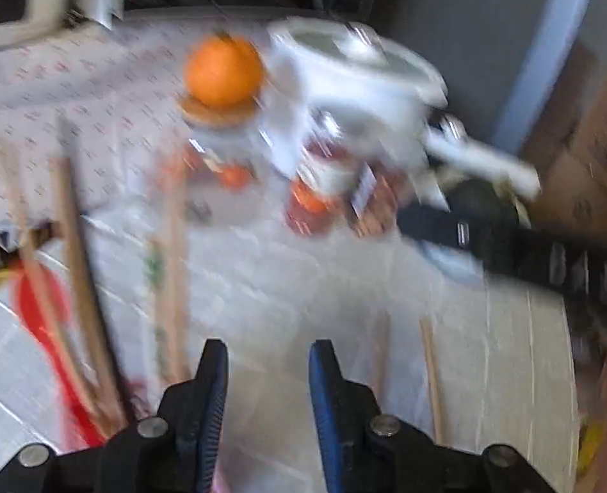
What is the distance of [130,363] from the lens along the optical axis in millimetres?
286

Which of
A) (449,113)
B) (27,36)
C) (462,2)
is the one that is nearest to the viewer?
(27,36)

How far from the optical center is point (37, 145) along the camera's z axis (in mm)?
461

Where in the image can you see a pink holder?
(221, 486)

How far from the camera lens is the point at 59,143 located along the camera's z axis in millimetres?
483

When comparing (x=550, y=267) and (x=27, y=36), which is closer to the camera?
(x=550, y=267)

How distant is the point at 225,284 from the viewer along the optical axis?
0.37m

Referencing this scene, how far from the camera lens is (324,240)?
0.45 meters

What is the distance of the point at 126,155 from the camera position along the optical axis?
55.8 cm

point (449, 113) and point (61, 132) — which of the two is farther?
point (449, 113)

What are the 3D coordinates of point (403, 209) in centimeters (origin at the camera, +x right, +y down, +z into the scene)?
(4.2, -1.6, 16.3)

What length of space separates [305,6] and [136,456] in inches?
26.25

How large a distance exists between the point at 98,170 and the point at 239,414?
1.437ft

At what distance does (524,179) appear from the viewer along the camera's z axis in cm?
51.1

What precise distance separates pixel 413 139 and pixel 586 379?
1.763 ft

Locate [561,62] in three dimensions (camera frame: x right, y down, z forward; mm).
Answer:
(469, -327, 537)

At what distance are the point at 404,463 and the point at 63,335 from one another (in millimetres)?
153

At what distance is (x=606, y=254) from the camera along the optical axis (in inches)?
2.83
